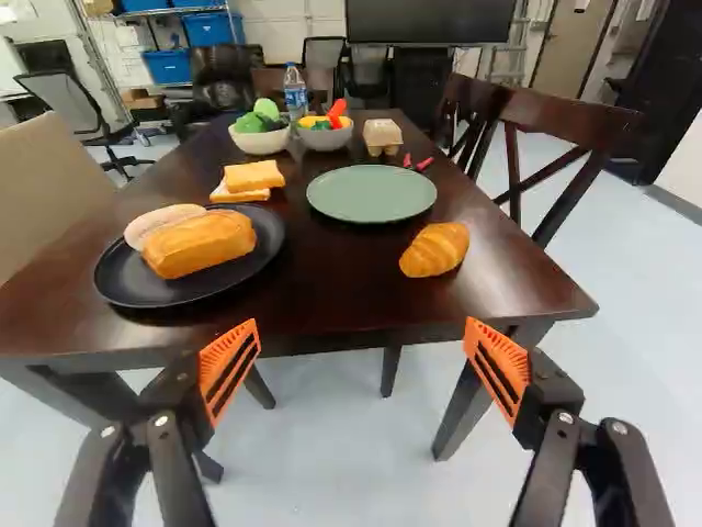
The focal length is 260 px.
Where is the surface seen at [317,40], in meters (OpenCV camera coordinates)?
(-0.413, -2.222, 2.440)

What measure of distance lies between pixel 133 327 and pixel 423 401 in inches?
34.98

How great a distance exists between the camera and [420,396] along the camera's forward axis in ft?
3.084

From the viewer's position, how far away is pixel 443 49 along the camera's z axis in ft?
9.209

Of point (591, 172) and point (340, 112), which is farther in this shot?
point (340, 112)

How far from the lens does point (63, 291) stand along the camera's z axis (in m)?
0.330

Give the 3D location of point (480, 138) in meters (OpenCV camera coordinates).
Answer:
(0.377, -0.430, 0.821)

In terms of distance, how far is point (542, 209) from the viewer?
1.972m

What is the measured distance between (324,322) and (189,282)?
19.1 cm

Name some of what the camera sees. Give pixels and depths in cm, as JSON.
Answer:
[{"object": "black plate", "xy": [269, 247], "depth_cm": 38.8}, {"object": "bottle", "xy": [296, 92], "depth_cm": 74.7}, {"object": "bread slices", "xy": [252, 176], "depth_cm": 52.5}, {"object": "orange-brown loaf", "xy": [200, 245], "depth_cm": 32.9}, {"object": "green plate", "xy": [370, 197], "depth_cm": 52.1}, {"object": "grey bowl", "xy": [326, 138], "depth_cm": 69.6}]

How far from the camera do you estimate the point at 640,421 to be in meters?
0.883

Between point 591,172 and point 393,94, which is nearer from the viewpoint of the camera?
point 591,172

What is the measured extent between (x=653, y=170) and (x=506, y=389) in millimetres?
3394

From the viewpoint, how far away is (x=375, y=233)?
43.1 cm

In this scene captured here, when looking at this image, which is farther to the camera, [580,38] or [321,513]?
[580,38]

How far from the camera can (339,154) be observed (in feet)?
2.409

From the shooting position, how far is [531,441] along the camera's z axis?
115 mm

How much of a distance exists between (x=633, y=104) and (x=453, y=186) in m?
3.119
